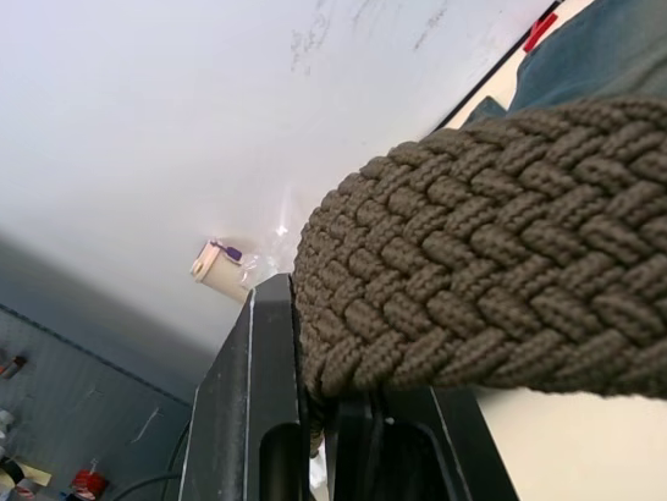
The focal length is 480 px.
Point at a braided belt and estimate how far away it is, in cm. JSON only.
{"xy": [485, 296], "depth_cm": 5.9}
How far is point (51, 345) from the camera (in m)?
1.001
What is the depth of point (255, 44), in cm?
64.7
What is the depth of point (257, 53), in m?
0.654
